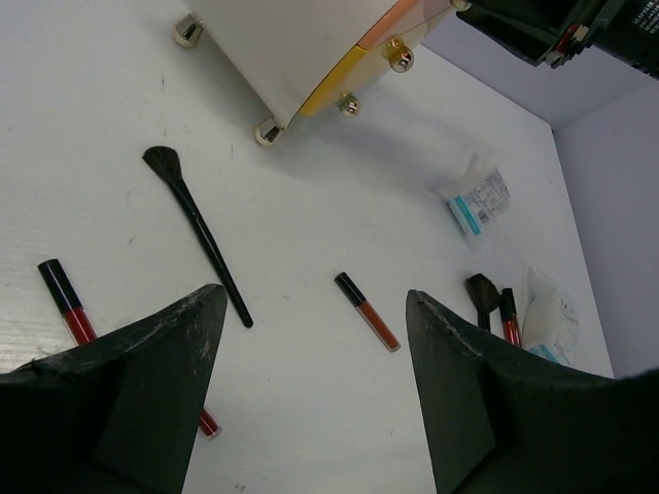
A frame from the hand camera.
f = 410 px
Relative to the camera, point 343,142 sits at a depth of 490 mm.
Relative to the camera, point 284,107 sits at a depth of 337 mm.
Relative to the camera, point 191,313 sits at a depth of 116 mm.
Relative to the camera, point 634,368 sits at a depth of 728 mm.
Relative to the camera, point 545,101 sits at a depth of 825 mm.
